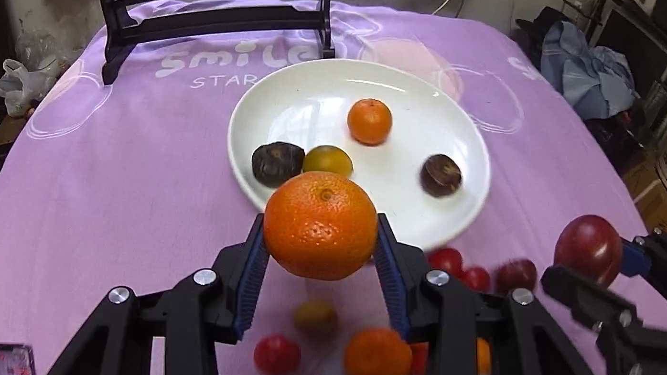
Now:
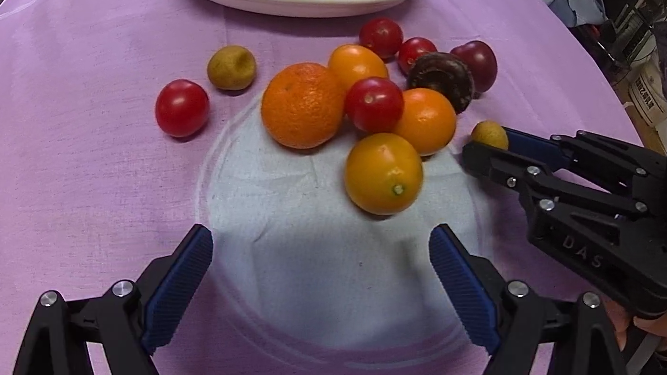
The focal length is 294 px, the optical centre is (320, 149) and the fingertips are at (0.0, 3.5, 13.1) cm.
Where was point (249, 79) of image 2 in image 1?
[331, 329]
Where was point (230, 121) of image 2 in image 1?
[315, 360]
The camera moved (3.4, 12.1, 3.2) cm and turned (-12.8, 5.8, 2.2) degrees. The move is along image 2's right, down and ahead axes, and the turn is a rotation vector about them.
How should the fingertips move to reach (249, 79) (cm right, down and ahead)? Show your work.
Match in image 1: (331, 329)
Lens distortion: too large to triangulate
Depth ≈ 16.4 cm
Right of the camera ≈ -4.1 cm
Down from the camera ≈ -4.1 cm
From the fingertips = (right, down, depth) − fingertips = (-4.1, -4.1, 16.4) − (0.0, 3.5, 13.1) = (-4.1, -7.6, 3.3) cm
Between the fingers? no
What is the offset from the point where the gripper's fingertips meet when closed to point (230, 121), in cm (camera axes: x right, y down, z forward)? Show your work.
Match in image 1: (315, 360)
Lens distortion: too large to triangulate
Depth ≈ 15.9 cm
Right of the camera ≈ -5.1 cm
Down from the camera ≈ -1.6 cm
From the fingertips = (right, down, depth) − fingertips = (-5.1, -1.6, 15.9) − (0.0, 3.5, 13.1) = (-5.1, -5.1, 2.8) cm
Between the fingers? no
